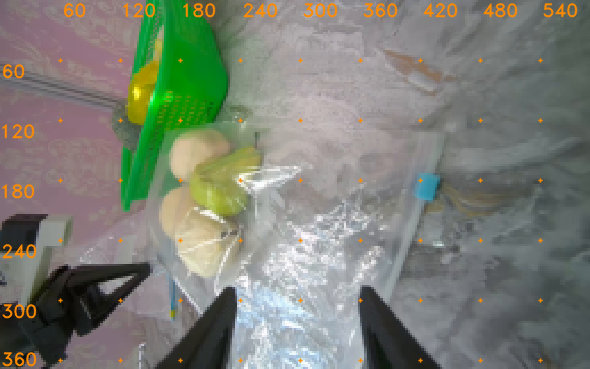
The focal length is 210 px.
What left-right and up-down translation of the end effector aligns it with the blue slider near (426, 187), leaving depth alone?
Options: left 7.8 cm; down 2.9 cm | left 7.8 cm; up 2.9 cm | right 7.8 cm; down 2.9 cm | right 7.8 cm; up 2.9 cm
right 7.8 cm; up 2.9 cm

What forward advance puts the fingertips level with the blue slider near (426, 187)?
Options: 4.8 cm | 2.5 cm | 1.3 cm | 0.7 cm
4.8 cm

